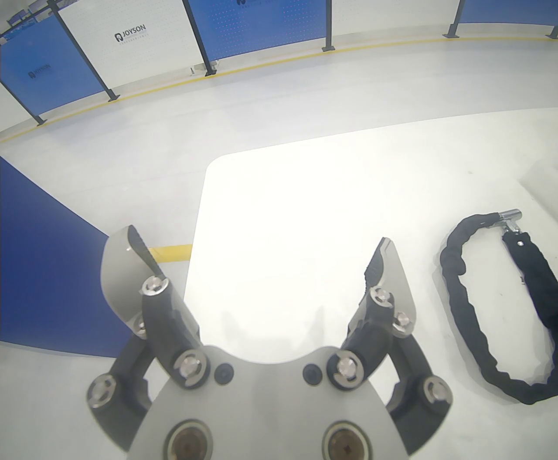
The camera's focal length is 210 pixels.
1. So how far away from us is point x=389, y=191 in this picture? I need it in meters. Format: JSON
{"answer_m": 0.37}
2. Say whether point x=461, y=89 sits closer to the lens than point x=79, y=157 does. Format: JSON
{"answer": true}
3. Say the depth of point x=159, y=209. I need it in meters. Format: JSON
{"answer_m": 1.42}
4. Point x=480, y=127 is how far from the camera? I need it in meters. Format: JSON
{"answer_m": 0.42}
